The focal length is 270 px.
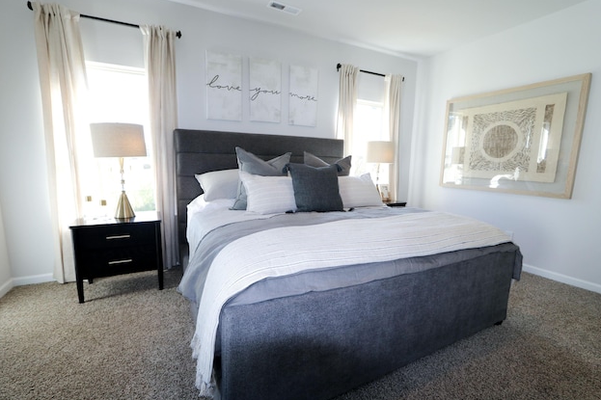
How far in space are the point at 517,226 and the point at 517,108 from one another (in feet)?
4.33

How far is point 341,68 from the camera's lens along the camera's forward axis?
3467 millimetres

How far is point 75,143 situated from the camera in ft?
7.83

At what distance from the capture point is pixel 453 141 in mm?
3668

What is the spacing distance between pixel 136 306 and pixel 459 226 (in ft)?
7.82

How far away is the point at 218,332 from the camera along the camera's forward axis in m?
1.04

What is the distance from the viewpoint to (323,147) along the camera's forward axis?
11.1 ft

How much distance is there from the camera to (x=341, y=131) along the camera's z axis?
3590 millimetres

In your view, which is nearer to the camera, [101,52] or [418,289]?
[418,289]

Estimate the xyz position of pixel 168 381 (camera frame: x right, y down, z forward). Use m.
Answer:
(-0.68, 0.94, 1.40)

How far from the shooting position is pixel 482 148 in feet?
10.9

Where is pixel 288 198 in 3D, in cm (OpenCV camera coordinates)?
(-9, -1, 216)

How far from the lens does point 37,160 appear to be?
7.73 ft

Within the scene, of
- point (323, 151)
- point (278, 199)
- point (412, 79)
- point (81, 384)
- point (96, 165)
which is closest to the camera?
point (81, 384)

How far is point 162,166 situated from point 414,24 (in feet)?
10.1

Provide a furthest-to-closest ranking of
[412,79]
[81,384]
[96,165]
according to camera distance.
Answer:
1. [412,79]
2. [96,165]
3. [81,384]

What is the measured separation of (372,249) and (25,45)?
3.13 meters

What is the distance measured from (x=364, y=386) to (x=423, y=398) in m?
0.28

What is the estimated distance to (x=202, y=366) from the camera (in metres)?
1.04

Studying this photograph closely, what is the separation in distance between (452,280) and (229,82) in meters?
2.74

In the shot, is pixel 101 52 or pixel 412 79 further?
pixel 412 79

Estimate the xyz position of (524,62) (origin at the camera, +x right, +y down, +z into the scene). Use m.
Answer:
(2.45, -1.51, 3.01)

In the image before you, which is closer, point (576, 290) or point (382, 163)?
point (576, 290)
